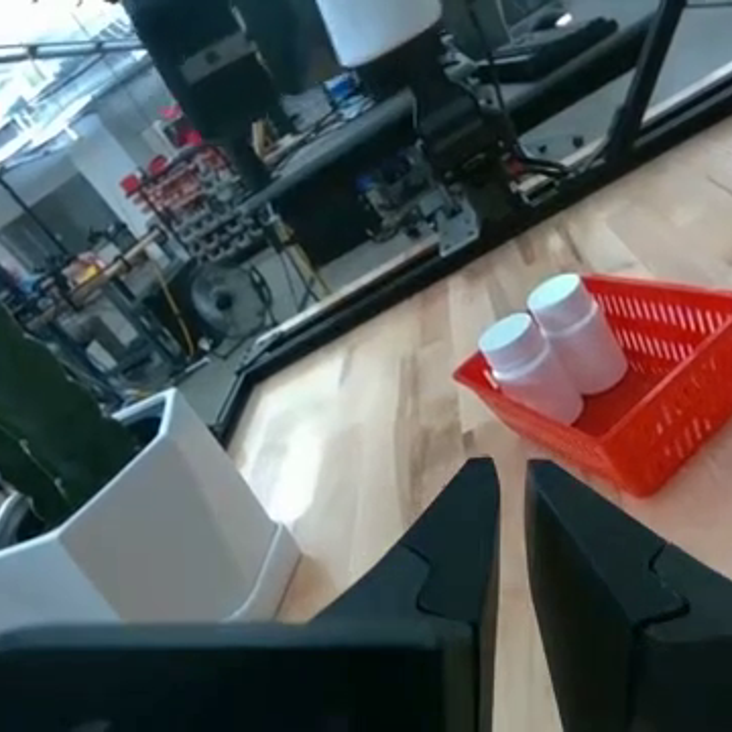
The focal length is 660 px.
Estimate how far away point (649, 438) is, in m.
0.327
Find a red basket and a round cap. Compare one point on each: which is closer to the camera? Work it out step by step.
Red basket: pixel (645, 425), depth: about 32.3 cm
Round cap: pixel (560, 303), depth: about 39.6 cm
Comparison: 32.3 < 39.6
Closer to the camera: red basket
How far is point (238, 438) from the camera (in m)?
0.711
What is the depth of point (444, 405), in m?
0.528
